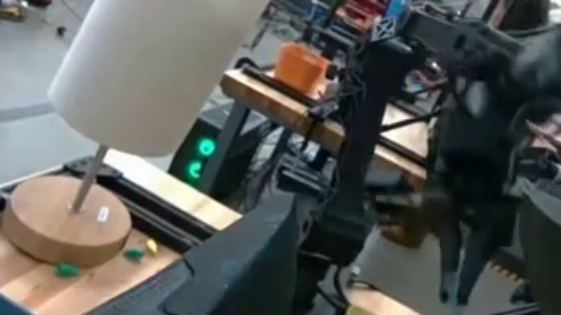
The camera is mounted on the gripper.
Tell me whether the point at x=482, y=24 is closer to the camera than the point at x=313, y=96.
yes
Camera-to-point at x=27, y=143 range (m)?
The depth is 2.64 meters.
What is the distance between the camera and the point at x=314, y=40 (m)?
Estimated at 3.16 meters.
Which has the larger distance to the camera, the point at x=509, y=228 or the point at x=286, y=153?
I'd go with the point at x=286, y=153.
